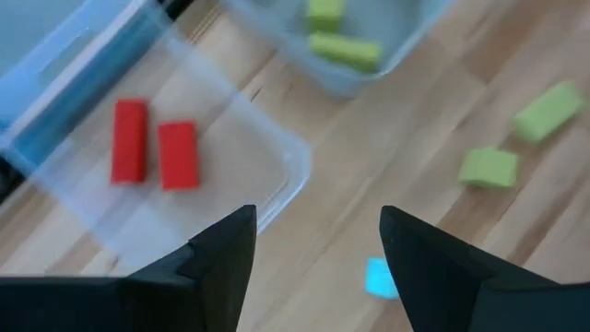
Estimate the vertical offset, in the gripper's frame, from the end-effector axis to the yellow-green cube at (343, 50).

Up by 0.064 m.

Please tell me the depth of the yellow-green cube at (343, 50) as seen from the camera.

~0.264 m.

Distance of the small teal block at (380, 287) from the gripper fingertips?

~0.187 m.

Compute the lateral displacement of the yellow-green cube at (343, 50) from the center of the fingertips.

Right by 0.030 m.

